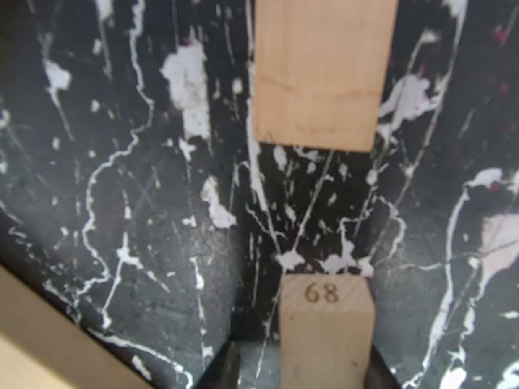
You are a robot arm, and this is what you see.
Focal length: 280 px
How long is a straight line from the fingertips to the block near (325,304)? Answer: Approx. 1.3 in.
